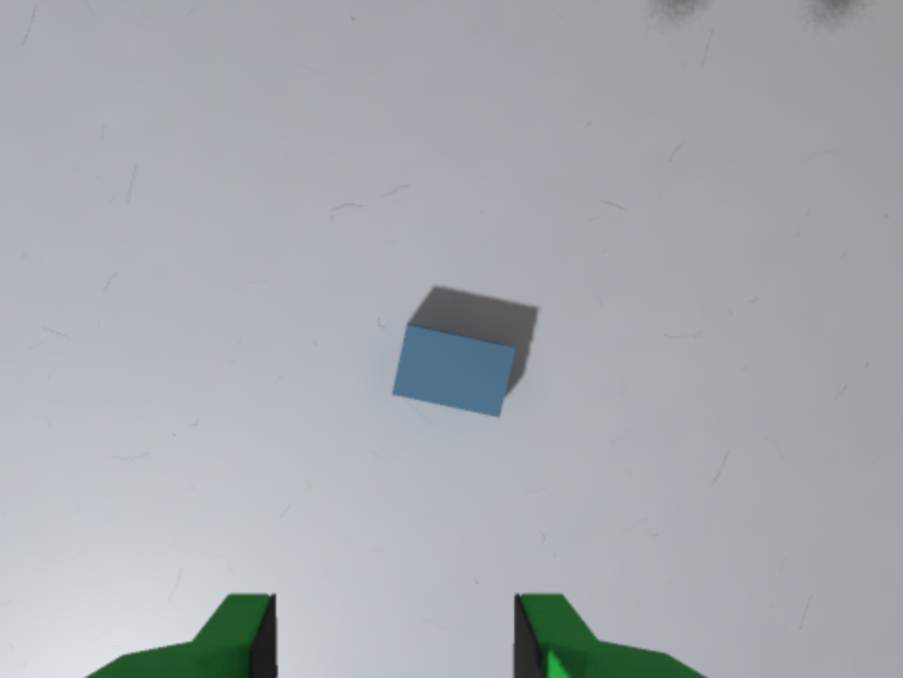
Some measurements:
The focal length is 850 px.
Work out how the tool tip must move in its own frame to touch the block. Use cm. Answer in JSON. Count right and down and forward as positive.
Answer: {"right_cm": 2.5, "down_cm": -3.0, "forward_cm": 20.5}
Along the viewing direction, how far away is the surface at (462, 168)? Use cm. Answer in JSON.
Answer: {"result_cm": 37.5}
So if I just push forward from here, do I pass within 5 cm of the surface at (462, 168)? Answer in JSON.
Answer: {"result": false}
